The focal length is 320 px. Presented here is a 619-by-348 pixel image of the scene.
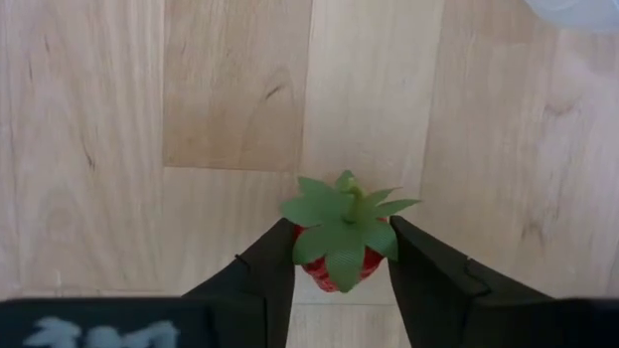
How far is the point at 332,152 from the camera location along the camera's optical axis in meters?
0.12

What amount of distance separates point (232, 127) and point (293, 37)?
0.04 metres

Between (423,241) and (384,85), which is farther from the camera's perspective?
(384,85)

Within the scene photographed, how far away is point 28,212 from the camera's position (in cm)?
10.7

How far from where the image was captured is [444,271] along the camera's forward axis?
6.6 centimetres

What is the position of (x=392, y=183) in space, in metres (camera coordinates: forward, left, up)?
(0.121, -0.031, -0.004)

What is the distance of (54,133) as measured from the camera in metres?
0.10

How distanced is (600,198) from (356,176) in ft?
0.35

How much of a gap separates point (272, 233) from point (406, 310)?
0.04 metres

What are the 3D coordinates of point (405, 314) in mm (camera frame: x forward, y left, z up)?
(87, -26, -38)

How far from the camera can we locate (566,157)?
129 mm

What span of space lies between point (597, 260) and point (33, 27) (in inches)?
9.05

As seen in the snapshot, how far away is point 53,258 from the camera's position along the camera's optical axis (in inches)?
4.34

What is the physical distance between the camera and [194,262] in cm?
11.7

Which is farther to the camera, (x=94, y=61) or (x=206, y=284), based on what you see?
(x=94, y=61)

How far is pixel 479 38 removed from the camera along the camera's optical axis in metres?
0.12

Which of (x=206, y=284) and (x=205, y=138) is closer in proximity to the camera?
(x=206, y=284)

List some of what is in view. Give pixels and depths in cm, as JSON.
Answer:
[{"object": "leafy green cap", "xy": [340, 239], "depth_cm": 9.2}]
